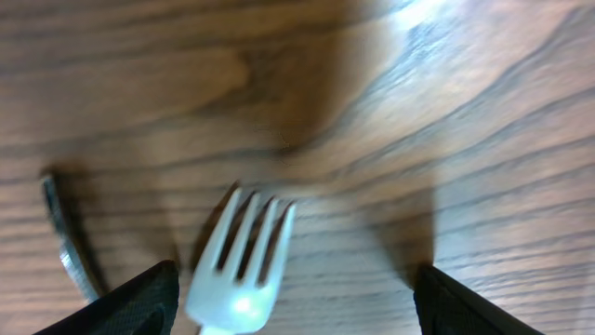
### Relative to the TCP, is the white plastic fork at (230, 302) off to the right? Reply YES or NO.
NO

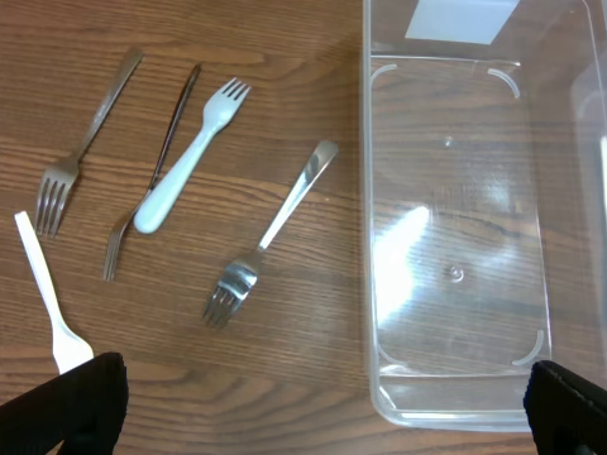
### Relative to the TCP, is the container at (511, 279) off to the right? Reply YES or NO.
YES

